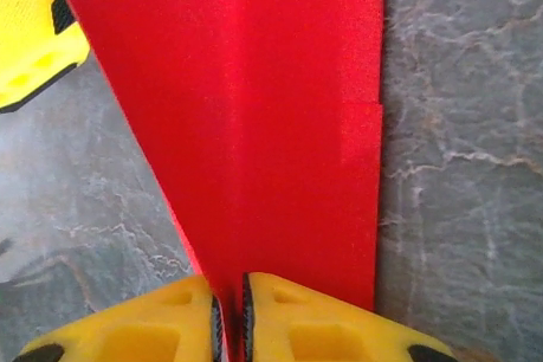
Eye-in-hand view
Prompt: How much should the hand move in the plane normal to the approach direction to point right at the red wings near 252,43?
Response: right 0.004 m, up 0.044 m

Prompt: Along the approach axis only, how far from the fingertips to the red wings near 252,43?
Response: 0.029 m

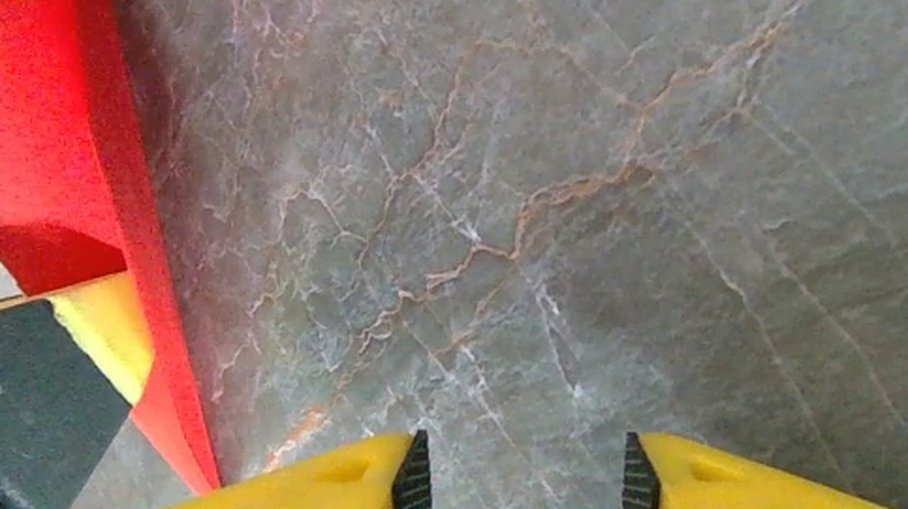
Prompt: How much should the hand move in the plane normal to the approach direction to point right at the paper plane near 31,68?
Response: left 0.147 m, up 0.011 m

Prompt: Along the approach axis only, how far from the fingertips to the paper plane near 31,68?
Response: 0.141 m

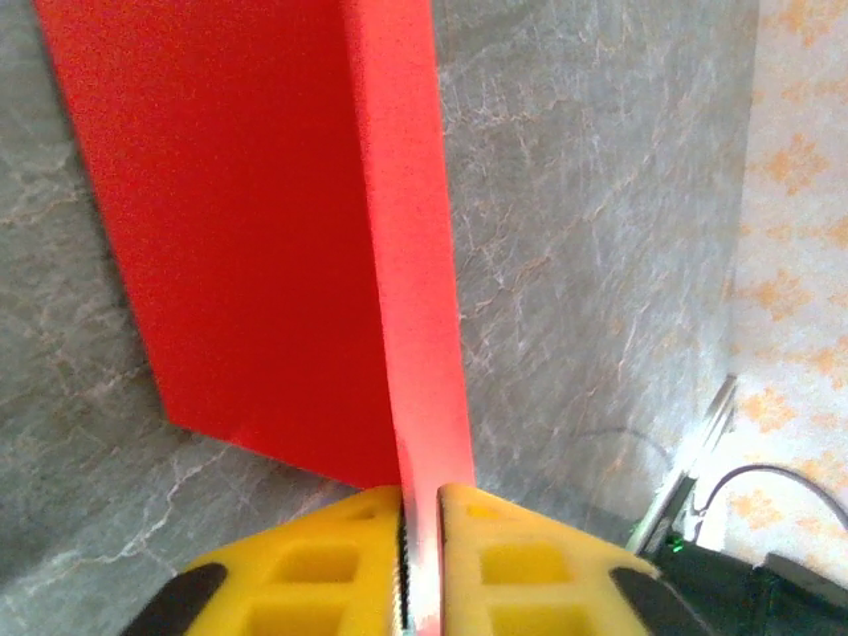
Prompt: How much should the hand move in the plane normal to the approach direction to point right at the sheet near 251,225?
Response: left 0.027 m, up 0.050 m

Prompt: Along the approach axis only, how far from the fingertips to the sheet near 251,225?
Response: 0.010 m

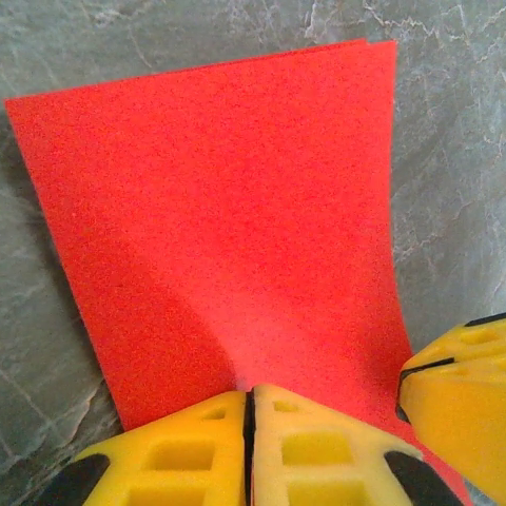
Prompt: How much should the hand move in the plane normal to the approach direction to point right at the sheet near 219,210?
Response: left 0.006 m, up 0.044 m

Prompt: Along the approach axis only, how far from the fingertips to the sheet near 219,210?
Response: 0.010 m

